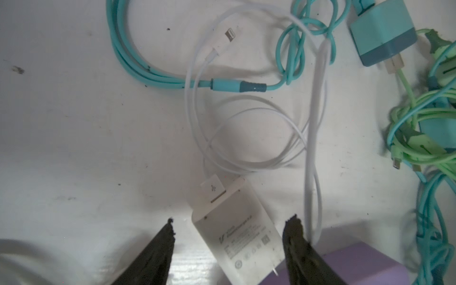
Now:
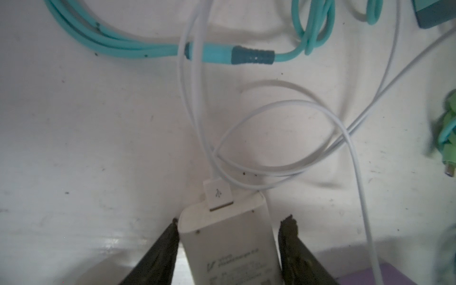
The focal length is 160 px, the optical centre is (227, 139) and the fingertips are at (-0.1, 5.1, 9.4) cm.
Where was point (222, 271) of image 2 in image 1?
[231, 239]
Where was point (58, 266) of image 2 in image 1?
[109, 243]
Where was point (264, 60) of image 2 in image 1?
[260, 89]
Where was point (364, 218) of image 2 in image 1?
[340, 204]
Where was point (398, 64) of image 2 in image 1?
[352, 90]
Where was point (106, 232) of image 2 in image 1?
[145, 215]
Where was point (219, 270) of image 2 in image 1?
[229, 240]
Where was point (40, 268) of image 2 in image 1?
[95, 245]
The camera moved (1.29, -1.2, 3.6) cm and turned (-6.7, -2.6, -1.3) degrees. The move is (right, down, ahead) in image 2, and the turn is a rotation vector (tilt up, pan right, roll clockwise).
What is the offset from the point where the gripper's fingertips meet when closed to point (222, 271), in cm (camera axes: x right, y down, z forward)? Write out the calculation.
In image 1: (231, 239)
Lens distortion: small
With the camera's turn undone = (231, 239) rotated by (6.7, 2.6, 1.3) degrees = (236, 215)
Disparity in y = 215 − 271 = -56 px
Pixels from centre = 215 − 139 = 76 px
Depth = (focal length × move down − pixels from centre × move ahead) / disparity = (160 × (-1.2) − 76 × 3.6) / (-56) = (-192 − 273.6) / (-56) = -465.6 / (-56) = 8.3 cm
Right of the camera ≈ -0.2 cm
Down from the camera ≈ 6.4 cm
Offset = (right, down, depth) − fingertips = (-0.2, 6.4, 8.3) − (-0.1, 5.1, 9.4) = (-0.1, 1.3, -1.1) cm
Is that point where the fingertips would close? yes
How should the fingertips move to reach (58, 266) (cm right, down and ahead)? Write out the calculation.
In image 1: (109, 243)
Lens distortion: small
With the camera's turn undone = (109, 243) rotated by (6.7, 2.6, 1.3) degrees = (125, 213)
Disparity in x = 125 − 58 = 67 px
Pixels from centre = 125 − 227 = -102 px
Depth = (focal length × move right − pixels from centre × move ahead) / disparity = (160 × 1.29 − (-102) × 3.6) / 67 = (206.4 − (-367.2)) / 67 = 573.6 / 67 = 8.6 cm
Right of the camera ≈ -9.1 cm
Down from the camera ≈ 6.4 cm
Offset = (right, down, depth) − fingertips = (-9.1, 6.4, 8.6) − (-0.1, 5.1, 9.4) = (-9.0, 1.3, -0.8) cm
Is that point where the fingertips would close? no
